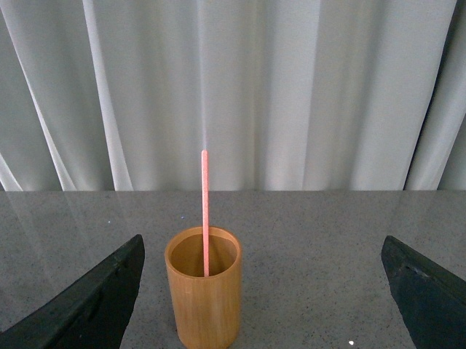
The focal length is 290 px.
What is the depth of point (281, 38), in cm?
50.4
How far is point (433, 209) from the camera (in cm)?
58.7
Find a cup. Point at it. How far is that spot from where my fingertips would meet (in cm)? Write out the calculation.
Where the fingertips would meet: at (255, 243), depth ≈ 10.0 cm
Cup: at (206, 303), depth ≈ 29.4 cm
Forward = object depth - fingertip depth = 29.4 - 10.0 = 19.4 cm
Right of the fingertips ≈ -3.5 cm
Down from the fingertips ≈ 10.5 cm
Straight-line distance = √(forward² + right² + down²) = √(19.4² + (-3.5)² + 10.5²) = 22.3 cm
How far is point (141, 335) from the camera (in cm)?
36.2
